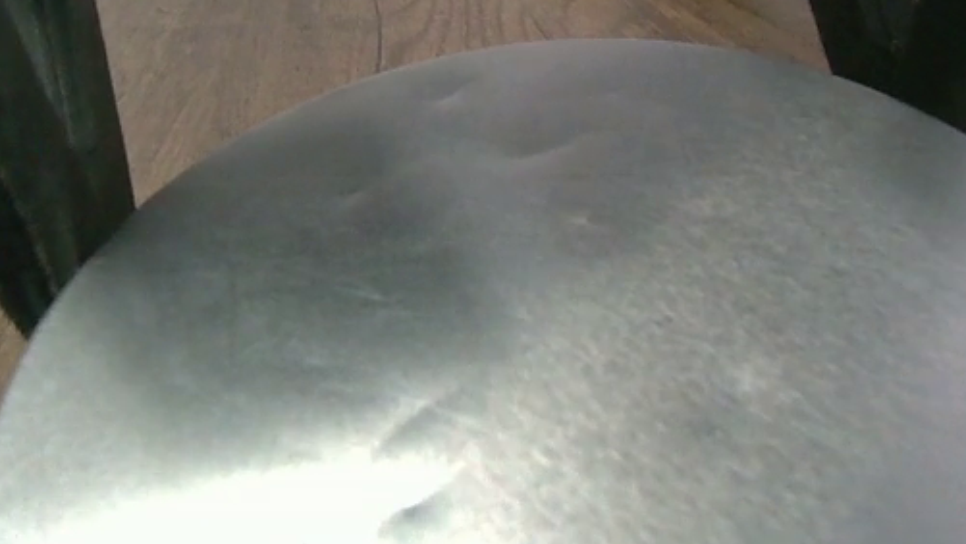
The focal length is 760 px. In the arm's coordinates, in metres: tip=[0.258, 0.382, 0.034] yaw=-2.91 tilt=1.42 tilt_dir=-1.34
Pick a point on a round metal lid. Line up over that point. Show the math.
Round metal lid: at (644, 365)
Where the gripper would land: (587, 497)
Offset right in the picture ~ 0.003 m
Offset up in the picture ~ -0.023 m (measured parallel to the ground, though from here the point appears above the landing spot)
Picture right, in the arm's axes = (cos(yaw), sin(yaw)) = (cos(-2.91), sin(-2.91)) = (-0.973, -0.230)
Picture up, in the arm's axes = (-sin(yaw), cos(yaw)) = (0.230, -0.973)
Move = offset right * picture right + offset up * picture up = 0.003 * (-0.973, -0.230) + (-0.023) * (0.230, -0.973) = (-0.008, 0.022) m
Target = tip + move = (0.258, 0.382) + (-0.008, 0.022) = (0.250, 0.404) m
Distance to move = sqrt((-0.008)**2 + 0.022**2) = 0.023 m
Already lined up (within 0.02 m)? 0.023 >= 0.02, so no
